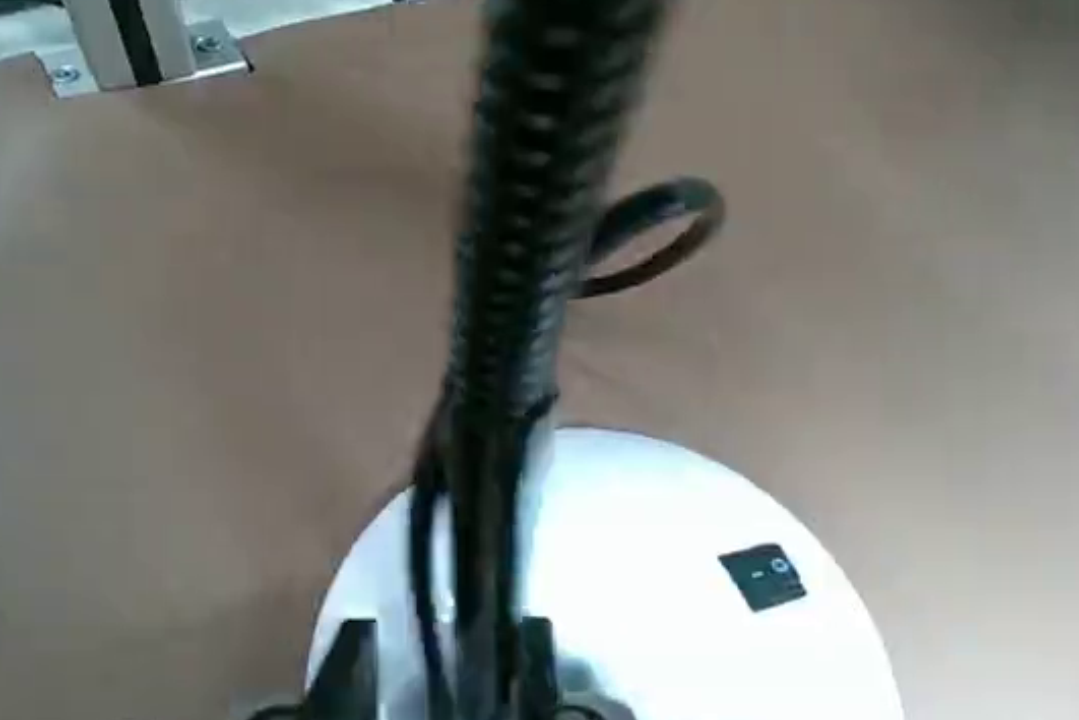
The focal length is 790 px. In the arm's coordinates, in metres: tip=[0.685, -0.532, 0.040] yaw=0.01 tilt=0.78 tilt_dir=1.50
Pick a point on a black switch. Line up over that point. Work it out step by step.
Black switch: at (763, 572)
Going straight down, the gripper lands at: (451, 661)
Offset right in the image ≈ 0.077 m
Offset up in the image ≈ 0.033 m
Image right, in the arm's axes = (cos(yaw), sin(yaw)) = (cos(0.01), sin(0.01)) = (1.000, 0.010)
Image up, in the arm's axes = (-sin(yaw), cos(yaw)) = (-0.010, 1.000)
Move = offset right × image right + offset up × image up = 0.077 × (1.000, 0.010) + 0.033 × (-0.010, 1.000) = (0.077, 0.034) m
New position = tip + move = (0.685, -0.532) + (0.077, 0.034) = (0.762, -0.498) m
Distance to move = √(0.077² + 0.034²) = 0.084 m
Already lined up (within 0.02 m)? 0.084 ≥ 0.02, so no
